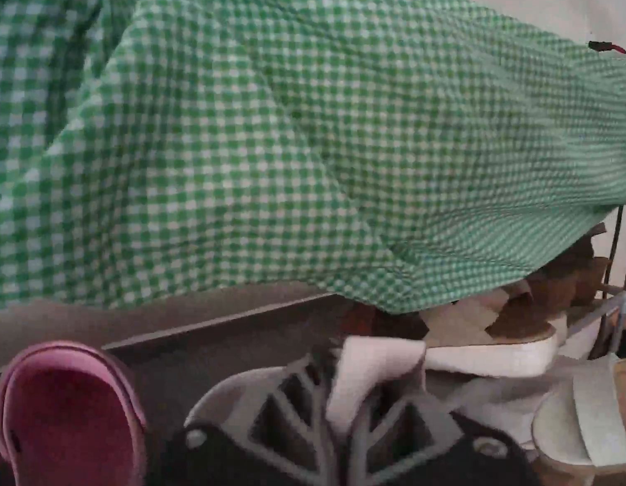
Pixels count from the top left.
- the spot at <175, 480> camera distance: 6.8 cm
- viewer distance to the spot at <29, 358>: 28.0 cm
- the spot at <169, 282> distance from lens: 15.5 cm
